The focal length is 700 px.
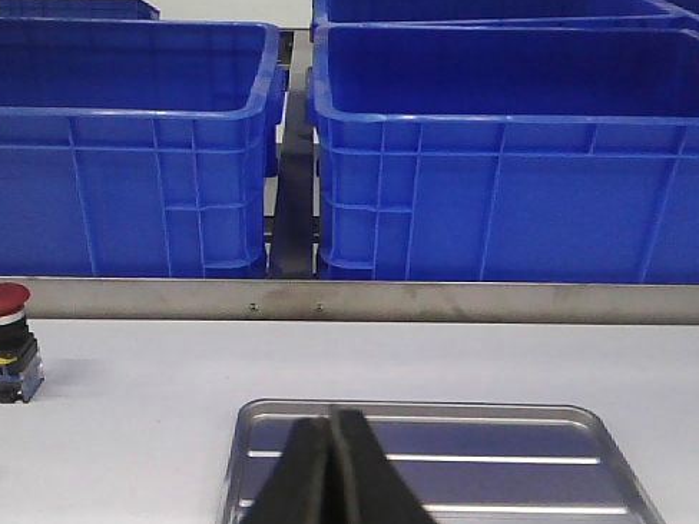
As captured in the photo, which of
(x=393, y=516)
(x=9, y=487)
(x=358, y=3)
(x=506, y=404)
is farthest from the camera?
(x=358, y=3)

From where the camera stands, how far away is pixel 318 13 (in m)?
0.886

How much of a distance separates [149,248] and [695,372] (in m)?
0.440

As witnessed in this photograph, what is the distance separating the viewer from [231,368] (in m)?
0.527

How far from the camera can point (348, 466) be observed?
9.4cm

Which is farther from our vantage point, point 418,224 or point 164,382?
point 418,224

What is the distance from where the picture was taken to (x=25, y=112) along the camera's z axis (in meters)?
0.523

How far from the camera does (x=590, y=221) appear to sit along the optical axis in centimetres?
58.8

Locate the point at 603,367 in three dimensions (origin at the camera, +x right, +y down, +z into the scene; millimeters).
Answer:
(193, 80, 548)

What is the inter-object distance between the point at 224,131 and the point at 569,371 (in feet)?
1.041

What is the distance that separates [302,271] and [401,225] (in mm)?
94

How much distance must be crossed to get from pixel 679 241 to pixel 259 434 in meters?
0.383

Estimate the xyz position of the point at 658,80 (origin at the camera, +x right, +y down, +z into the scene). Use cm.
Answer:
(35.1, -20.6, 83.3)

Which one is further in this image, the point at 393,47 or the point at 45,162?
the point at 393,47

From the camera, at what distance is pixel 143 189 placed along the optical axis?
1.831 ft

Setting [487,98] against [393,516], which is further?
[487,98]

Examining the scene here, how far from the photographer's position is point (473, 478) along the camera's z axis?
0.418 m

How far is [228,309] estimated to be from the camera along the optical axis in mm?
607

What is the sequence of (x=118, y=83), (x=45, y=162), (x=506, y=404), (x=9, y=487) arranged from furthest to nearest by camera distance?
1. (x=118, y=83)
2. (x=45, y=162)
3. (x=506, y=404)
4. (x=9, y=487)

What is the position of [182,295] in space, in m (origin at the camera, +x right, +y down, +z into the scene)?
(-0.143, 0.029, 0.599)

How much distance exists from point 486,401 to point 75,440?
10.88 inches

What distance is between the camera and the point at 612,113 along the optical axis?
0.854m

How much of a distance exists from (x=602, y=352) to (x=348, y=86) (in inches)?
16.75
